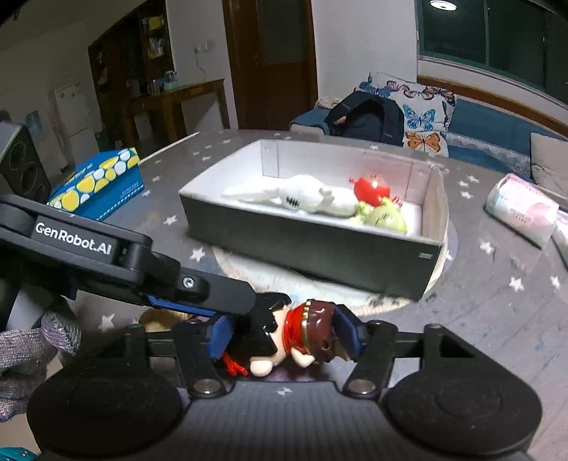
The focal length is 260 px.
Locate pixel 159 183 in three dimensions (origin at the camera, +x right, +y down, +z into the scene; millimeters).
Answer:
(-260, -131, 498)

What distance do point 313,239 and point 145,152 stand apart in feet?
12.487

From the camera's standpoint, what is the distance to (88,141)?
3147mm

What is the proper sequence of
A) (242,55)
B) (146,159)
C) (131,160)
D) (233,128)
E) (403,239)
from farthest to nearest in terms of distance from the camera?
(233,128), (242,55), (146,159), (131,160), (403,239)

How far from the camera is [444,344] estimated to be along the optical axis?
7.4 centimetres

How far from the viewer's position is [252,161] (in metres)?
0.415

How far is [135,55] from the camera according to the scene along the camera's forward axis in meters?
2.715

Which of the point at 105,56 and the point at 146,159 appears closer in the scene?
the point at 146,159

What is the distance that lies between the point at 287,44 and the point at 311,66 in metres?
0.490

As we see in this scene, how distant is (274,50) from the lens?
2017 millimetres

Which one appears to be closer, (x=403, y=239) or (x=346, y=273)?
(x=403, y=239)

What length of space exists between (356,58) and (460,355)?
2.172 meters

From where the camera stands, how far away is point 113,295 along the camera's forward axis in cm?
15.3

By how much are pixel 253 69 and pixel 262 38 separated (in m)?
0.352

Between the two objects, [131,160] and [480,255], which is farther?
[131,160]

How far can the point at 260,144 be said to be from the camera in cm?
41.4

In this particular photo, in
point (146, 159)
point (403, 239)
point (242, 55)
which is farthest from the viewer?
point (242, 55)

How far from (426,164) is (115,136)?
15.591 feet

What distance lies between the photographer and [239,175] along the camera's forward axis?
1.285 ft

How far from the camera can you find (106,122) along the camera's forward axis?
11.254ft

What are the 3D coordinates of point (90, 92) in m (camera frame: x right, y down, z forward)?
(-3.246, -2.584, 2.929)

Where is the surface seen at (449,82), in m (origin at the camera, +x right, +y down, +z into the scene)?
(1.341, -1.329, 1.511)

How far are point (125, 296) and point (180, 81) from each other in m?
3.085
